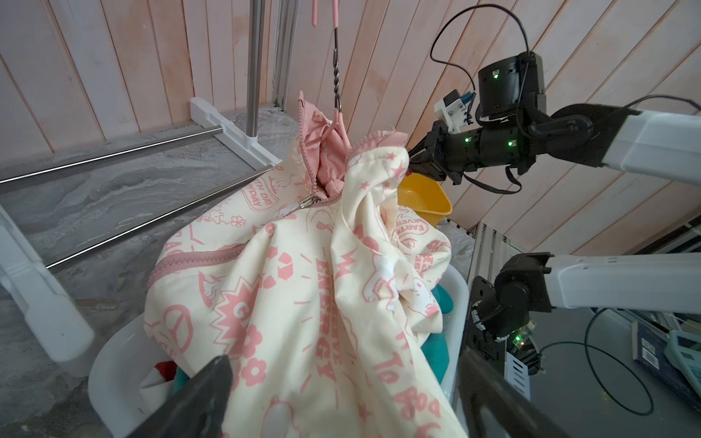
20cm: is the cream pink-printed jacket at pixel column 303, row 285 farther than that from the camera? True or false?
False.
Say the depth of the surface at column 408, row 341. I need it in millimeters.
~116mm.
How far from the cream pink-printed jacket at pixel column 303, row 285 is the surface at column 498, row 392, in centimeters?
~11cm.
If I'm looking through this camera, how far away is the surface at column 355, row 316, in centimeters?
~13cm.
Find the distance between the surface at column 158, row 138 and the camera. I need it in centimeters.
~50cm.
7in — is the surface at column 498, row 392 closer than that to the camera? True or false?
True.
